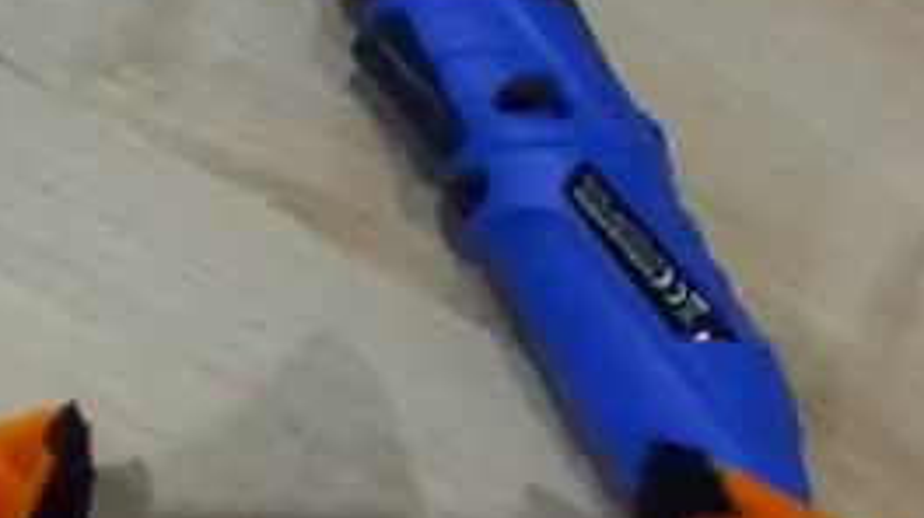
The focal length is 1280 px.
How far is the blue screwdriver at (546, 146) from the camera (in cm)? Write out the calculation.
True size: about 4.8 cm
Edges: (443, 202), (631, 100)
Apparent size = sqrt((631 - 443)^2 + (202 - 100)^2) = 214 px
Depth = focal length * true size / apparent size = 1280 * 4.8 / 214 = 28.7 cm
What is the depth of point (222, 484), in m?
0.298
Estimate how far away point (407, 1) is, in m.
0.288
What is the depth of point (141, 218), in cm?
30.2
